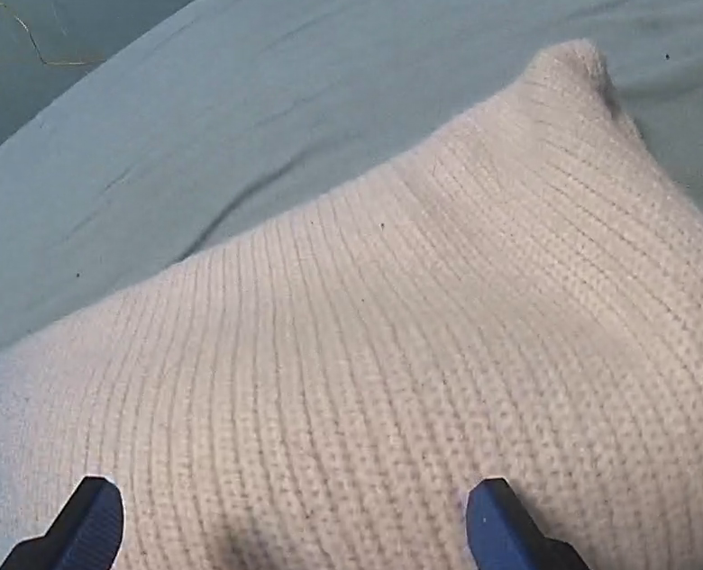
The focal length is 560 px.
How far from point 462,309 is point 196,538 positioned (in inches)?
3.31

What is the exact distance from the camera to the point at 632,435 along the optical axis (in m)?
0.10

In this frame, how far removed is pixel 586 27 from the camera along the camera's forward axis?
0.26 m

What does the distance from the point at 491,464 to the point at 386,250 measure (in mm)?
81

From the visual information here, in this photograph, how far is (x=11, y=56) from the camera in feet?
4.28

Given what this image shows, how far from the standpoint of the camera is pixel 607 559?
9.3 cm

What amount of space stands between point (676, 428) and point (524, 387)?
3.4cm

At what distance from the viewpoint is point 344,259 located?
0.564ft

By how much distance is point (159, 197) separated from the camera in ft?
0.99

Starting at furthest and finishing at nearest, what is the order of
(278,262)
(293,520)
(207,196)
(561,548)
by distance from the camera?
(207,196), (278,262), (293,520), (561,548)

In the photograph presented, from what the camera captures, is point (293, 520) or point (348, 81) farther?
point (348, 81)

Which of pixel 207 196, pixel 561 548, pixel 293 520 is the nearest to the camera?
pixel 561 548

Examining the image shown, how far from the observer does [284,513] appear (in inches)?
4.36

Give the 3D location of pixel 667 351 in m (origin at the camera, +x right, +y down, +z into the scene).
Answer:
(0.067, 0.013, 0.103)

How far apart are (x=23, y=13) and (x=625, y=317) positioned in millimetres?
1693

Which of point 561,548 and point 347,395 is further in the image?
point 347,395

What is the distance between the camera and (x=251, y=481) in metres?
0.12

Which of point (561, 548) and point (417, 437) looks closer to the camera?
point (561, 548)

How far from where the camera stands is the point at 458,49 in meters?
0.29

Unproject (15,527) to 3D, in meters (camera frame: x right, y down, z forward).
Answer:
(-0.105, 0.075, 0.138)

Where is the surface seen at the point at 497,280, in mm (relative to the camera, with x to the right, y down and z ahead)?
(38, -1, 141)

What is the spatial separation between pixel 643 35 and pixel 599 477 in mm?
250

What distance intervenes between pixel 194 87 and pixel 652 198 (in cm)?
33.1
